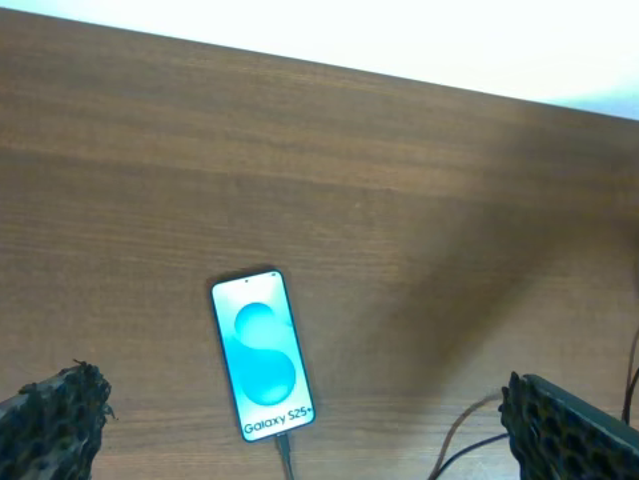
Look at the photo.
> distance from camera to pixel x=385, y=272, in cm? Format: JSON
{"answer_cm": 49.4}
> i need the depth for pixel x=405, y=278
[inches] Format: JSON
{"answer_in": 19.7}
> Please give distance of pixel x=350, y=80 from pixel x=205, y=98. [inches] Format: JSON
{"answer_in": 6.9}
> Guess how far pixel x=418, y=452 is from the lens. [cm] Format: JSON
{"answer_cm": 46.6}
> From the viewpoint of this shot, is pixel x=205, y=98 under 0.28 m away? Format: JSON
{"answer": false}
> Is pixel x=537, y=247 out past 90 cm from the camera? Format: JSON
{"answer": false}
